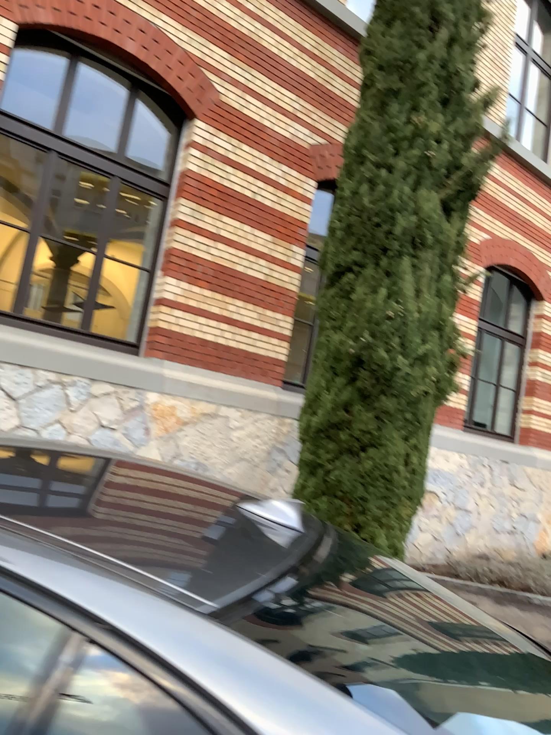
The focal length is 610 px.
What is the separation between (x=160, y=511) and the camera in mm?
1183

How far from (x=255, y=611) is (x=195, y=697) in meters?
0.18

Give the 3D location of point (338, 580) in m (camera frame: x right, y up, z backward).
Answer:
(0.13, -0.44, -1.24)

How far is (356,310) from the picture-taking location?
4984 millimetres

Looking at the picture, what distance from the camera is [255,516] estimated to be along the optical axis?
1373 mm

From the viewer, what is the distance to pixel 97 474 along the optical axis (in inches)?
49.8

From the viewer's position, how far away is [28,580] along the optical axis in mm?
861

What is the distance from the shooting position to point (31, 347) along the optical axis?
500 centimetres

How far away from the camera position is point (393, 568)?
1.47 m

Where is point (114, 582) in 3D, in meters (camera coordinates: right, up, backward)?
(-0.23, -0.32, -0.89)

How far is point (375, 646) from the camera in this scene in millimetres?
1246

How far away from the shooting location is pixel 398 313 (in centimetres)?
497

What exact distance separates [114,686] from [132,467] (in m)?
0.63

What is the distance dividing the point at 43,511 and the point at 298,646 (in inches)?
19.1

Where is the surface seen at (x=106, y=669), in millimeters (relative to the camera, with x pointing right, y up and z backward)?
(-219, -402, -796)
